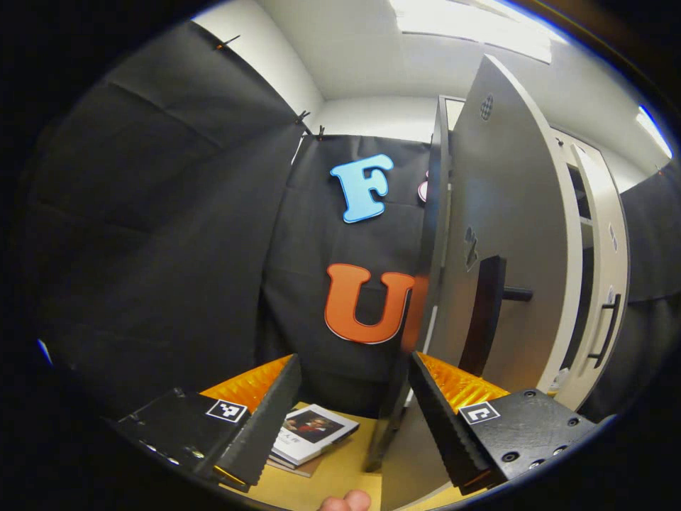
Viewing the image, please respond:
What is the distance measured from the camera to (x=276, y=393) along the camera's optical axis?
0.09m

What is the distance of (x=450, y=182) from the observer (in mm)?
334

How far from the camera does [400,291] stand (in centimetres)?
76.2

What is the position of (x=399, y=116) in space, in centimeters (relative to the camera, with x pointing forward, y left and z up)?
(124.0, -36.9, 108.0)

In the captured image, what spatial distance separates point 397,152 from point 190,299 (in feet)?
3.30

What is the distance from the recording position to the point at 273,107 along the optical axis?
0.67 m

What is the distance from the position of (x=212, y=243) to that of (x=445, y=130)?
26.11 inches

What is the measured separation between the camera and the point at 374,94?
4.463ft

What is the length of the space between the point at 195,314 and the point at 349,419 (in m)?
0.56

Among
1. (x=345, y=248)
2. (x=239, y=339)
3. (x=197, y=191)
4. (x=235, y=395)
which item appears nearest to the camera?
(x=235, y=395)

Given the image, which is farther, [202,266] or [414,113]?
[414,113]

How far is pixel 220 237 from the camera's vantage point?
1.978 ft

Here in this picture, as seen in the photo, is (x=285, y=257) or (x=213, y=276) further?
(x=285, y=257)

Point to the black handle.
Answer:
(486, 312)

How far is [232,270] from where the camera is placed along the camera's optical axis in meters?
0.65

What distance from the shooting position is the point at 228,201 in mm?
614

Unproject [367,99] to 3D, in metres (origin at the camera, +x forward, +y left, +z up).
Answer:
(1.345, -0.163, 1.369)

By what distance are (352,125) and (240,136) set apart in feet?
3.27
